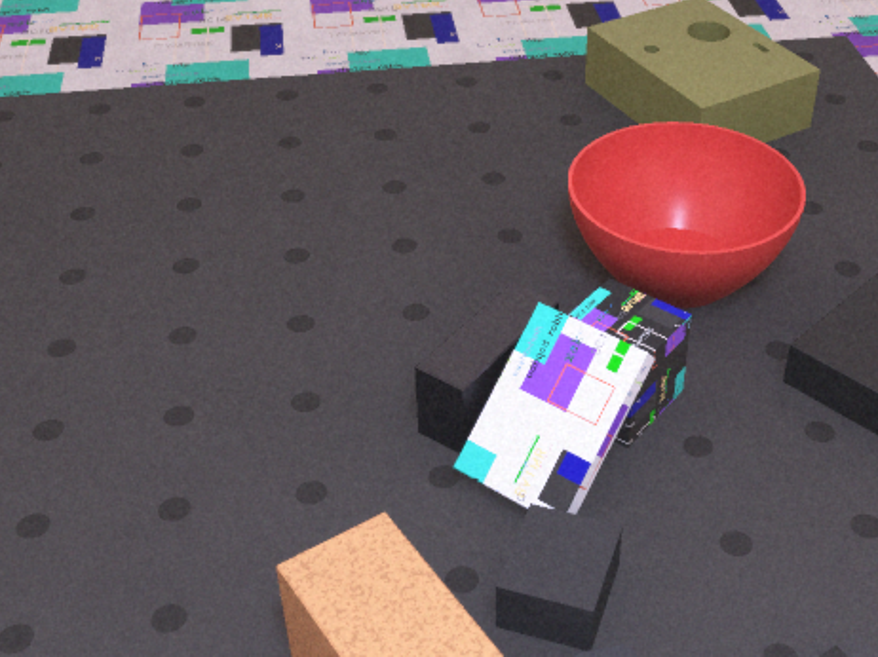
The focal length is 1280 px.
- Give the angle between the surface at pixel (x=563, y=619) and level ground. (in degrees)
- 90°
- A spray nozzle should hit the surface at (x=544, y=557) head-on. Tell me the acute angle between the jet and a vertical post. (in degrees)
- 0°
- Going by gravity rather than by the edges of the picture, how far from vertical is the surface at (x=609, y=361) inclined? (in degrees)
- 50°
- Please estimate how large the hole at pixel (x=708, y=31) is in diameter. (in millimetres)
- 27mm
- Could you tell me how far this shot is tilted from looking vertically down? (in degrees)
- 50°
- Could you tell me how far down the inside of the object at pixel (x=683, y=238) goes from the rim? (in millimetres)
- 50mm
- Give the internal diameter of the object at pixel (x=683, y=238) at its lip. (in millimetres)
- 112mm
